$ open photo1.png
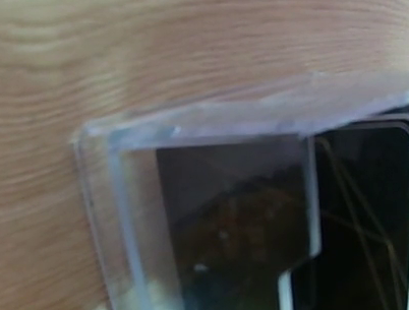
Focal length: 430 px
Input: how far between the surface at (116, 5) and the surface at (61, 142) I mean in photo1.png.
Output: 34 millimetres
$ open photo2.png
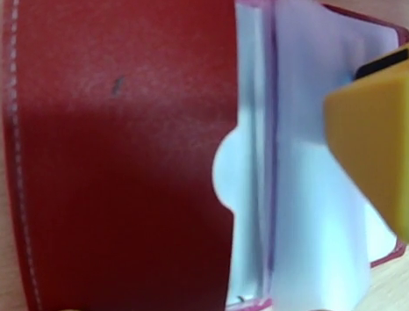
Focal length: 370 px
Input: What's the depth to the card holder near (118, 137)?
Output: 83 millimetres
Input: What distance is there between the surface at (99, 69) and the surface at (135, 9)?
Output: 16 millimetres
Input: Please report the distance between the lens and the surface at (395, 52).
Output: 109 millimetres
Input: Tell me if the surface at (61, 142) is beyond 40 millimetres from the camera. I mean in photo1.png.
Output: yes
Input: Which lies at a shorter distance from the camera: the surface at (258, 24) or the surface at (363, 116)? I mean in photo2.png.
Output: the surface at (363, 116)
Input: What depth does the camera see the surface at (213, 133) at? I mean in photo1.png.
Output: 84 millimetres
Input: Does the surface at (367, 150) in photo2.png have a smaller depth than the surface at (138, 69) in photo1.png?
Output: yes
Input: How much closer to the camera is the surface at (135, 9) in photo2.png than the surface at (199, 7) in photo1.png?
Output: 30 millimetres
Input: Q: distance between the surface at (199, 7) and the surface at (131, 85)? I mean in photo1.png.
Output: 31 millimetres
